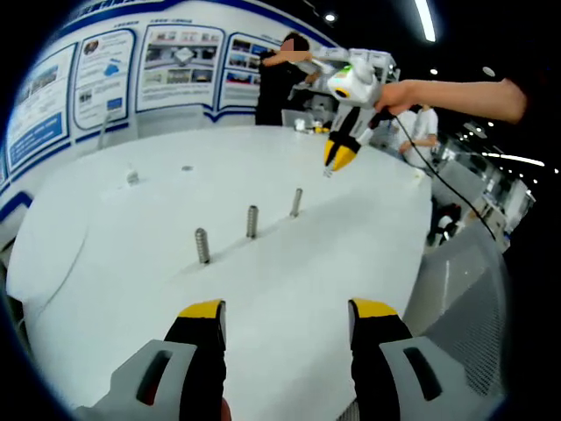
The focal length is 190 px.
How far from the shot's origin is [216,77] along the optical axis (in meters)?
1.65

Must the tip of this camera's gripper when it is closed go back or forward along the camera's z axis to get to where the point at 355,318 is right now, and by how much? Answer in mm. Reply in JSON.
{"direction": "back", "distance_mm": 35}

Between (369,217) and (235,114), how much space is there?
2.35 m

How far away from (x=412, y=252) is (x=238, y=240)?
365 millimetres

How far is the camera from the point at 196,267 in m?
0.23

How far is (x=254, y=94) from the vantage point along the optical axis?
2145mm

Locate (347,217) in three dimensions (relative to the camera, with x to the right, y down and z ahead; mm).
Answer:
(144, 5, 406)

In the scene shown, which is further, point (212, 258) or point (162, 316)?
point (212, 258)

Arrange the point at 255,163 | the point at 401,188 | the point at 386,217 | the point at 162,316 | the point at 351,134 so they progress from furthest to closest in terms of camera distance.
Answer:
the point at 401,188, the point at 255,163, the point at 386,217, the point at 351,134, the point at 162,316

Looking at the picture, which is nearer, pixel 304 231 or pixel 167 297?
pixel 167 297

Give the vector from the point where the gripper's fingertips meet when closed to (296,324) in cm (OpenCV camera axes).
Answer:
(1.1, 7.1, 7.6)

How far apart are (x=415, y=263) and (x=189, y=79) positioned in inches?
93.06

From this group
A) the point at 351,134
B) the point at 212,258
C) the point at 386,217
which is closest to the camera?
the point at 212,258

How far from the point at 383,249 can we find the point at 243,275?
0.892ft

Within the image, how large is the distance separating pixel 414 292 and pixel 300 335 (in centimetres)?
24.6

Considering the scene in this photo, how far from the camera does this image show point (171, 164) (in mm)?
484

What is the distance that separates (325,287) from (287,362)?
12.0 centimetres

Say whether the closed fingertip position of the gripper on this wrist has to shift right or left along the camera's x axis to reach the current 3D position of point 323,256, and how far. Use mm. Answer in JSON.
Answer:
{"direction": "right", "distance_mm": 60}

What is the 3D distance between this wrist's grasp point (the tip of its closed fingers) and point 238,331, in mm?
105

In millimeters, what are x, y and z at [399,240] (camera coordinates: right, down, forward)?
(264, 60, 366)

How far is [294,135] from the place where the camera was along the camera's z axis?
111.2 centimetres

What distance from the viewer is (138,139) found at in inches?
27.64

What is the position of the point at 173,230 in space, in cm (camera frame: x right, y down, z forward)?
(-18.8, 2.6, 27.5)

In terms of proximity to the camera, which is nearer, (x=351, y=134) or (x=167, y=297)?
(x=167, y=297)

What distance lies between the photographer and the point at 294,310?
20.7 cm

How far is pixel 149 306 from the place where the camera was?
0.531 feet

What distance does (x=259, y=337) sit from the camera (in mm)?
171
